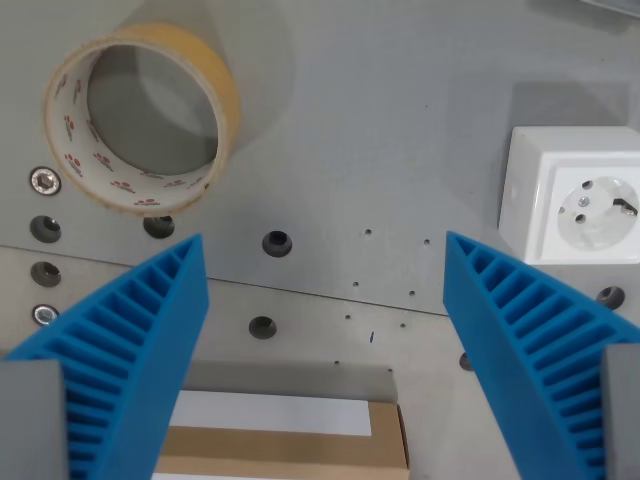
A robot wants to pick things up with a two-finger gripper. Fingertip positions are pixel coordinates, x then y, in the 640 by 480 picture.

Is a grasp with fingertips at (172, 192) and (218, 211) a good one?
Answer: No

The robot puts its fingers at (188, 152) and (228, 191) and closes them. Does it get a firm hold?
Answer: Yes

